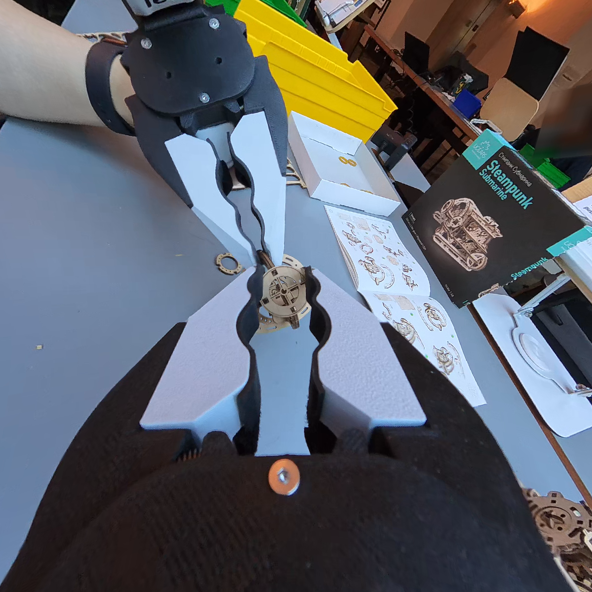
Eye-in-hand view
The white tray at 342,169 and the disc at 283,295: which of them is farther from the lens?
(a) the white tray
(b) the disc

(a) the white tray

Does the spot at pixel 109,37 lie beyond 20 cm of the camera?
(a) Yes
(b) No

(a) Yes

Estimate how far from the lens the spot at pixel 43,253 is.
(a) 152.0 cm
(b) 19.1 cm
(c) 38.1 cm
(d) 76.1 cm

(b) 19.1 cm

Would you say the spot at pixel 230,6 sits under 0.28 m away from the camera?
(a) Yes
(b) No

(b) No

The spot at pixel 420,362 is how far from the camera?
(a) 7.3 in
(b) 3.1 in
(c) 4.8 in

(b) 3.1 in

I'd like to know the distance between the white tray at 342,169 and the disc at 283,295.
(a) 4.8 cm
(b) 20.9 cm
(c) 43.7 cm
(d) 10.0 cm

(c) 43.7 cm

